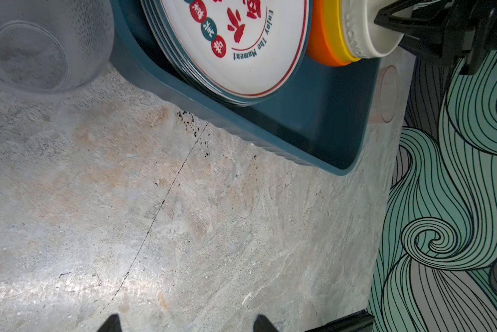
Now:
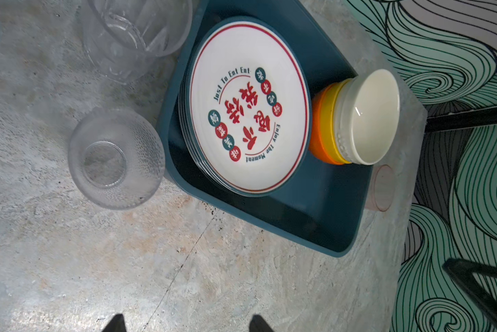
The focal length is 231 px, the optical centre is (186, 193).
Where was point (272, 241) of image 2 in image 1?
[267, 168]
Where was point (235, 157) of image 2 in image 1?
[219, 52]
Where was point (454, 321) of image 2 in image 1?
[437, 237]
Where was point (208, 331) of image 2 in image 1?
[202, 273]
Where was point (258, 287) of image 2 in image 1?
[253, 221]
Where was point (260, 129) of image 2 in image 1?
[249, 14]
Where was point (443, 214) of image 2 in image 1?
[432, 133]
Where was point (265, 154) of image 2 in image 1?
[256, 51]
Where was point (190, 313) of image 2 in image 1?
[178, 256]
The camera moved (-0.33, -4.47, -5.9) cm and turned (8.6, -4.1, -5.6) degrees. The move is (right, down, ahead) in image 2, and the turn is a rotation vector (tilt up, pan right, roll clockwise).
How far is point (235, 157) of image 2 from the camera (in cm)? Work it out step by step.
Match in image 1: (219, 52)
Lens distortion: small, but non-square pixels can throw off triangulation
Depth by eye ≈ 29.1 cm
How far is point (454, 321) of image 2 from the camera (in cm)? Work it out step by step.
Match in image 1: (437, 237)
Lens distortion: small, but non-square pixels can throw off triangulation
Depth by eye ≈ 56.0 cm
